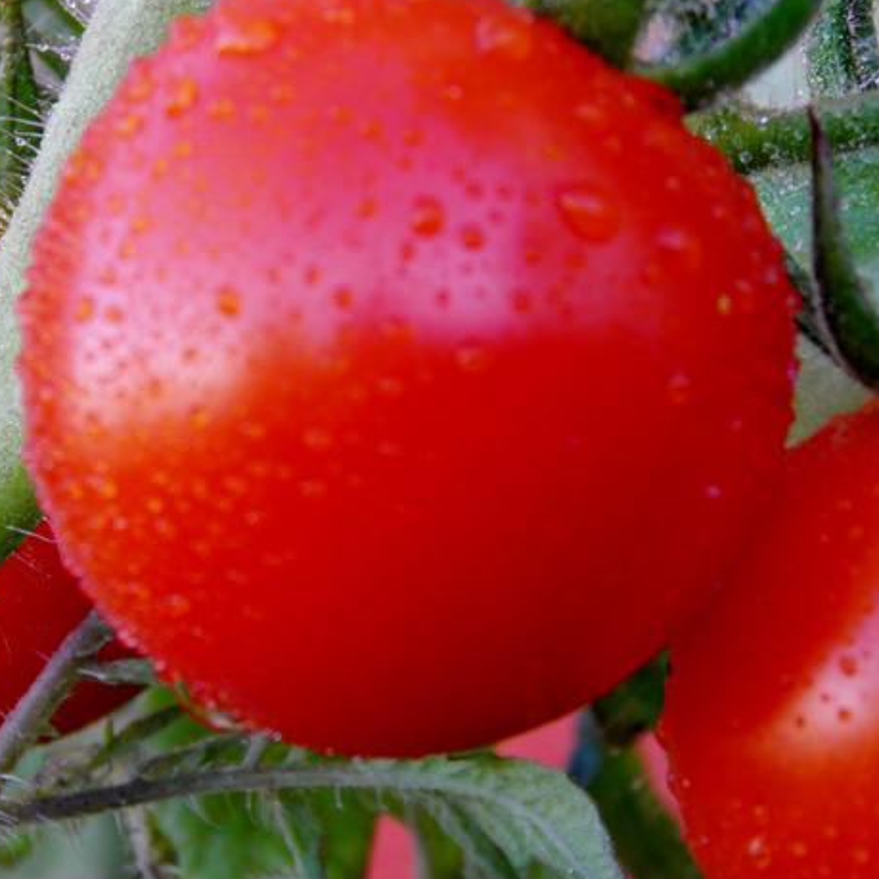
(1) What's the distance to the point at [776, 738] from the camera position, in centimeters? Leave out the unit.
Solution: 10.8
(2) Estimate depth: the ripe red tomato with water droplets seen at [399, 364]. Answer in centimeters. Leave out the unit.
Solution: 9.4
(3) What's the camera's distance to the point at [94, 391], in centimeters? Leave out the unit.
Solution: 9.7
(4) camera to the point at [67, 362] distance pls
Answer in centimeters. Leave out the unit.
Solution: 9.7
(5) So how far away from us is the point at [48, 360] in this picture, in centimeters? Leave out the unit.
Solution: 9.8
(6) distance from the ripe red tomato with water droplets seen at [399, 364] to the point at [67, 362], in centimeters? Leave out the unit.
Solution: 1.4
